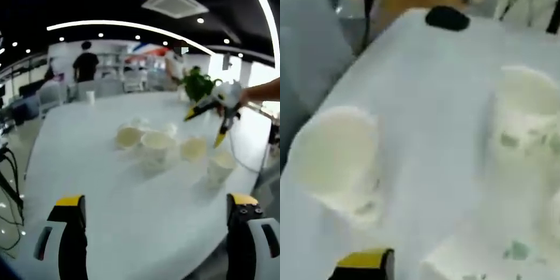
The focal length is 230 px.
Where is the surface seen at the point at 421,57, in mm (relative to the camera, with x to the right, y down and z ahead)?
(-3, -134, 359)

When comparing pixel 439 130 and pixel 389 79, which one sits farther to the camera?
pixel 389 79

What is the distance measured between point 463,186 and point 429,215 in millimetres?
44

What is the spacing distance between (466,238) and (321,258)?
0.467 feet

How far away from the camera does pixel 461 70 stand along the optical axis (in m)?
0.34

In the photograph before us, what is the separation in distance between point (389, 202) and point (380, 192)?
0.04 metres

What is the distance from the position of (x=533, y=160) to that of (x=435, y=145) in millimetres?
105

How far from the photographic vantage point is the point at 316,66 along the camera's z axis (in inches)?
12.27

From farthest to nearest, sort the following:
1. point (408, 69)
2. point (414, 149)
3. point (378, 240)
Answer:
point (408, 69)
point (414, 149)
point (378, 240)

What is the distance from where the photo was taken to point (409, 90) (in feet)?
1.00

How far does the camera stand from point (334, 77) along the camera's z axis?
1.114ft

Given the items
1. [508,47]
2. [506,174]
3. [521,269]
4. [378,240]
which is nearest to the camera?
[521,269]

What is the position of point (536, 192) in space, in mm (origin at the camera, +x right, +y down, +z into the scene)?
(116, 54, 203)

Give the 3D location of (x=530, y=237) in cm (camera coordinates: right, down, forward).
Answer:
(9.5, 9.0, 17.5)

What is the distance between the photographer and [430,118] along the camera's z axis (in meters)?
0.27

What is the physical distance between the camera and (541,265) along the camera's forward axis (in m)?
0.11

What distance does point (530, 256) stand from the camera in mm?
117

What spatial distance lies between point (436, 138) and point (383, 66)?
167 millimetres

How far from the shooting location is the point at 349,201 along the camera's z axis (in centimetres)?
14.4

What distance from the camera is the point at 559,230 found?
14.6cm

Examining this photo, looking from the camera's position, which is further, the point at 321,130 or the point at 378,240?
the point at 378,240

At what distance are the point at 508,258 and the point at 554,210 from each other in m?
0.07

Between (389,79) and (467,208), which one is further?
(389,79)
